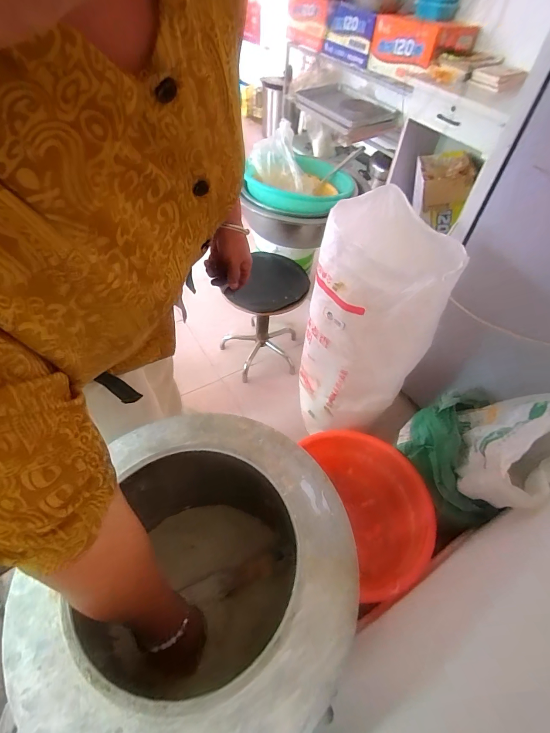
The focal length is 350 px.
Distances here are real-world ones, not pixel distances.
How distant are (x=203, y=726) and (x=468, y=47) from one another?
2.46 m

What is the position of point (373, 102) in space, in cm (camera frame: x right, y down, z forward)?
(63.4, -170.4, 226.1)

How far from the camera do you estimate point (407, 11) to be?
5.750 ft

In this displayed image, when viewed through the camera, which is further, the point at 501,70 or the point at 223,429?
the point at 501,70

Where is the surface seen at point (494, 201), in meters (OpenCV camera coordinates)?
(0.518, -0.388, 0.827)

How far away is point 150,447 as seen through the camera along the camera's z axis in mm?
439

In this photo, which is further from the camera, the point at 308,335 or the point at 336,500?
the point at 308,335

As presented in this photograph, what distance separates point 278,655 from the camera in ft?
1.03

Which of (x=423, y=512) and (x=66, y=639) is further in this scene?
(x=423, y=512)

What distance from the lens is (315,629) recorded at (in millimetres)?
330

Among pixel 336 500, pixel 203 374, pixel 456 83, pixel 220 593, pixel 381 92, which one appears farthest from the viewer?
pixel 381 92

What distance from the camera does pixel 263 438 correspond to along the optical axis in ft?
1.53

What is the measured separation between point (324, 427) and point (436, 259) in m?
0.61

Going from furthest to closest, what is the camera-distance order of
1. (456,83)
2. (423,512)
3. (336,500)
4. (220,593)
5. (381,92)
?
(381,92) → (456,83) → (423,512) → (220,593) → (336,500)

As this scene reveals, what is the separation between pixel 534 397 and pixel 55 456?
98.0cm

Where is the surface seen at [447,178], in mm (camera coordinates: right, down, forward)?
(901, -983, 1833)

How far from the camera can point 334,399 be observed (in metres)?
1.07

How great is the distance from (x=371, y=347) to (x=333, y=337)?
3.81 inches

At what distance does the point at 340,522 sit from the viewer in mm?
407

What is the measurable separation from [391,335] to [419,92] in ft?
5.11

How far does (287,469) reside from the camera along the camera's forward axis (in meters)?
0.43

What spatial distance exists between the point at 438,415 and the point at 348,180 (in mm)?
1001

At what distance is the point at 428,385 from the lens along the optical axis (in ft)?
4.32
